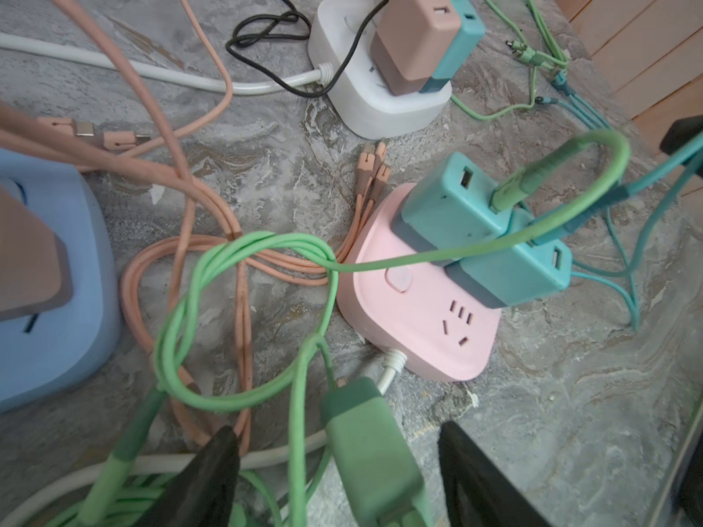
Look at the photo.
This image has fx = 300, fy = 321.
Looking at the pink socket located at (427, 328) and the green plug located at (371, 451), what sits nearer the lens is the green plug.
Of the two, point (37, 294) and point (379, 93), the one nearest the camera is point (37, 294).
In this photo, of point (367, 351) and the blue socket located at (56, 344), the one closer to the camera is the blue socket located at (56, 344).
Going straight from the green plug located at (371, 451) to the blue socket located at (56, 344) covers 12 cm.
Point (620, 329) lies at roughly 29 cm from the camera.
From the lens, point (374, 451) is about 11 cm away.
Seen from the camera, point (79, 137) lies further off than point (164, 498) by about 8 cm.
